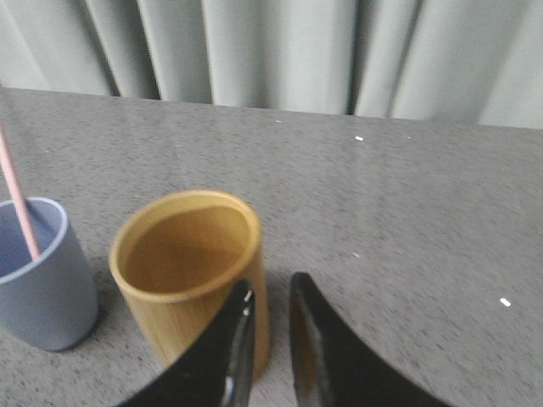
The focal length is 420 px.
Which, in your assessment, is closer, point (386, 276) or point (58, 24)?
point (386, 276)

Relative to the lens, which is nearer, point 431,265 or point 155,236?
point 155,236

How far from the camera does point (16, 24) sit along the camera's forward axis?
57.3 centimetres

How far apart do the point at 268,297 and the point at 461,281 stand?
0.162m

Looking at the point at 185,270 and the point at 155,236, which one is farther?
the point at 185,270

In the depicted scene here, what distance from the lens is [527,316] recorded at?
325 mm

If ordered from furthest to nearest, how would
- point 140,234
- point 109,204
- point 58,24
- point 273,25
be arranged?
point 58,24
point 273,25
point 109,204
point 140,234

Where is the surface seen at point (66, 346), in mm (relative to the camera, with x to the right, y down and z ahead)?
(-154, 116, 321)

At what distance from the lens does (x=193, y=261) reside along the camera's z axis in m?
0.284

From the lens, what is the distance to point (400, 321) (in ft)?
1.073

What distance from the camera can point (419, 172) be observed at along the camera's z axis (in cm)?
45.7

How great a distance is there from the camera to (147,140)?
1.748 ft

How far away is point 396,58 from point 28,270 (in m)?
0.424

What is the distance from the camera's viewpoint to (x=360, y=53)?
0.514 meters

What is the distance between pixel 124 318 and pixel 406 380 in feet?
1.040

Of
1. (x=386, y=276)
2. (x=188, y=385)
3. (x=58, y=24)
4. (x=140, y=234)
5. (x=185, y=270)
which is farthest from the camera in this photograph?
(x=58, y=24)

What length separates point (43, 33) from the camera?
572mm

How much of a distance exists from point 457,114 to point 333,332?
1.732 feet

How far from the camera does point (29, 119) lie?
0.585 meters

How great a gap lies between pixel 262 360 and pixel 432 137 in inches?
13.47

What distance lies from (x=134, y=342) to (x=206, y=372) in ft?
0.935

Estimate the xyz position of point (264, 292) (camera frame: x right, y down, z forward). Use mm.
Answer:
(-3, 60, 252)

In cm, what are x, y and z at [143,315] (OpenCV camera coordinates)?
(-6.4, 6.2, 21.4)
